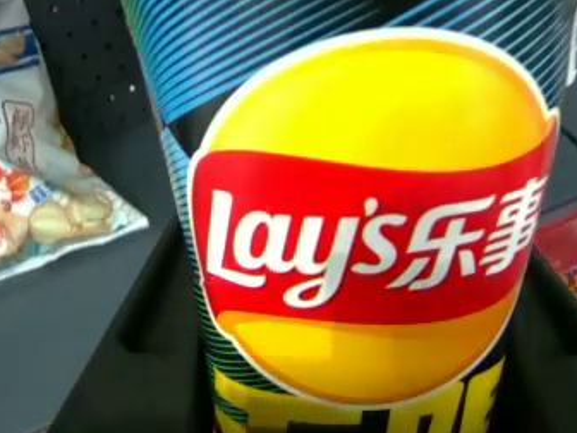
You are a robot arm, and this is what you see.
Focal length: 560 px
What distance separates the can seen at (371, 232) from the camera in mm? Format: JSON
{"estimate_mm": 53}
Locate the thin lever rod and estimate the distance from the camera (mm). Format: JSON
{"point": null, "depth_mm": null}
